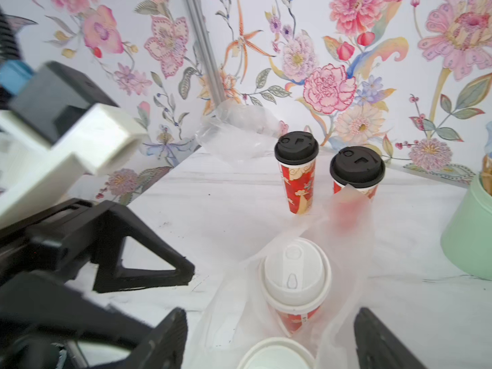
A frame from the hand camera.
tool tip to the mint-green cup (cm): 41.0
